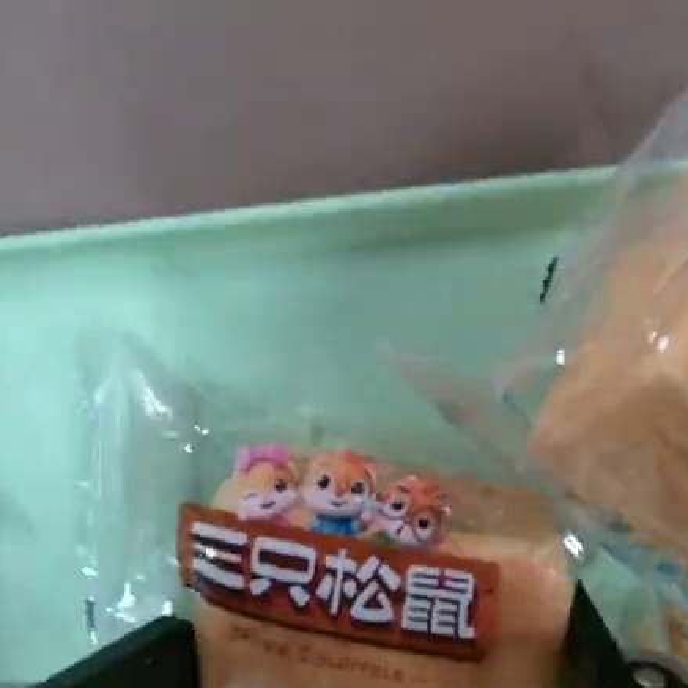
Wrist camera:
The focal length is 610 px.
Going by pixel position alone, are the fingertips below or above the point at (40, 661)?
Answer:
above
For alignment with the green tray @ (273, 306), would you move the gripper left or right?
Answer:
left
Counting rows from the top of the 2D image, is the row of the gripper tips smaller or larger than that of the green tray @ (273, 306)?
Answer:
larger
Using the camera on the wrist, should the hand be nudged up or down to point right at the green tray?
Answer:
up
